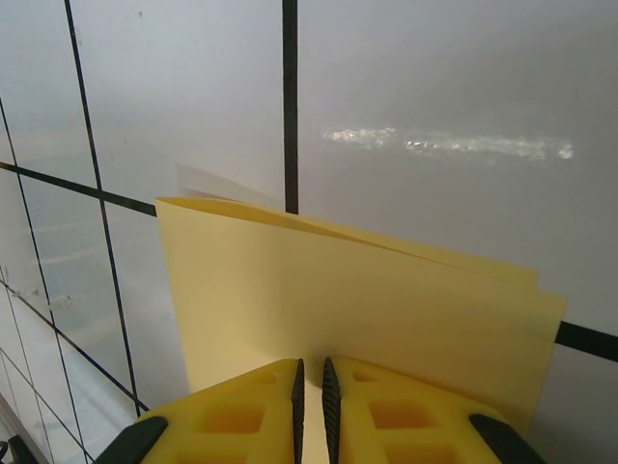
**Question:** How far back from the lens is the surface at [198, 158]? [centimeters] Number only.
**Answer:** 10.5

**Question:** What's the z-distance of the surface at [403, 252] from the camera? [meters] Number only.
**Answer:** 0.073

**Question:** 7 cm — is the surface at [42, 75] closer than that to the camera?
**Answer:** no

